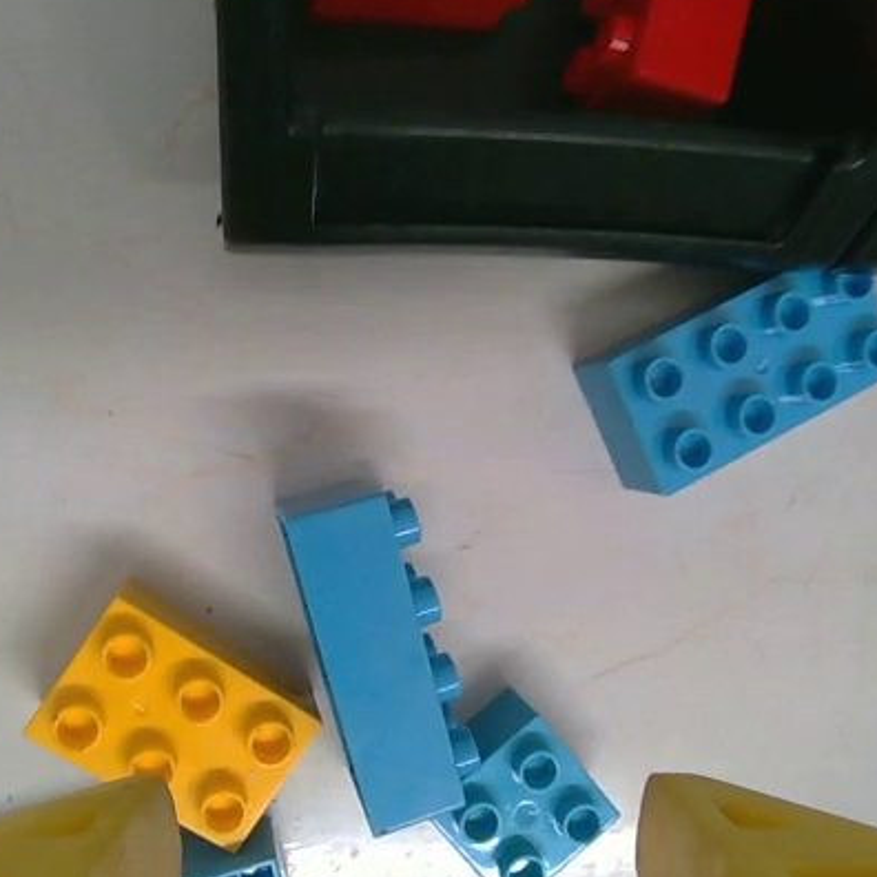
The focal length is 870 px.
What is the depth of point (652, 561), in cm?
20.4
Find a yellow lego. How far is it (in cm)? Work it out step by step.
Location: (142, 703)
Edge pixels: (75, 655), (275, 791)
Size in pixels = sqrt((275 - 75)**2 + (791 - 655)**2) = 242 px
Actual size ~ 4.7 cm
Distance = focal length * actual size / size in pixels = 870 * 4.7 / 242 = 16.9 cm
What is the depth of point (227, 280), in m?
0.180
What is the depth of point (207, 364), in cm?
18.1
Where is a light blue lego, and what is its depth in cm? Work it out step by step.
Location: (537, 809)
Edge pixels: (457, 847), (569, 749)
Size in pixels = sqrt((569 - 457)**2 + (847 - 749)**2) = 149 px
Actual size ~ 3.1 cm
Distance = focal length * actual size / size in pixels = 870 * 3.1 / 149 = 18.1 cm
